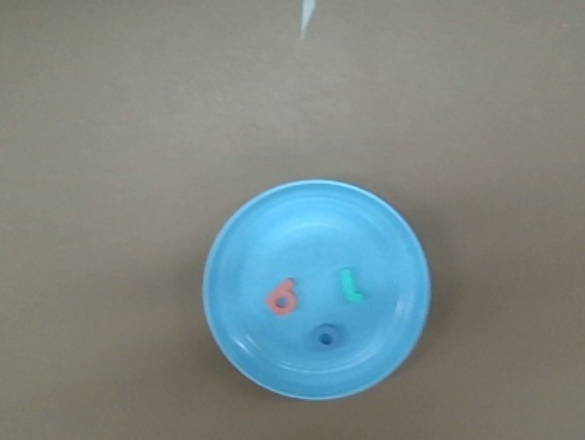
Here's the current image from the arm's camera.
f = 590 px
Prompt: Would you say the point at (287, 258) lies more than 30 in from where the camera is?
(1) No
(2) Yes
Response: (1) No

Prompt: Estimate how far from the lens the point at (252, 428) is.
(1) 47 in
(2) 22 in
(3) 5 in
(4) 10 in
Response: (2) 22 in

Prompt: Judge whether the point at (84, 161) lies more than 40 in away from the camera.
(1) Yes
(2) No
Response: (2) No

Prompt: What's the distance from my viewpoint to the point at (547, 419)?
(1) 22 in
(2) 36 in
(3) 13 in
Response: (1) 22 in

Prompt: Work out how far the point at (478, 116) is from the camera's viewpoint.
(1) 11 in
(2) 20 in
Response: (2) 20 in

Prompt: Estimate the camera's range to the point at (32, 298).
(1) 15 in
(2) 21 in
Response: (2) 21 in

